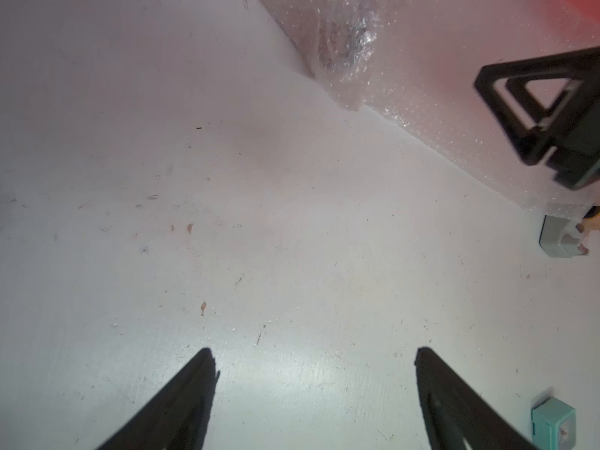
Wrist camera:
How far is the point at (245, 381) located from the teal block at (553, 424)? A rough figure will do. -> Approximately 46 cm.
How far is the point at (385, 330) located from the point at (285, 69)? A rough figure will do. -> Approximately 27 cm.
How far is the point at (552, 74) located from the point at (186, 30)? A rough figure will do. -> Approximately 28 cm.
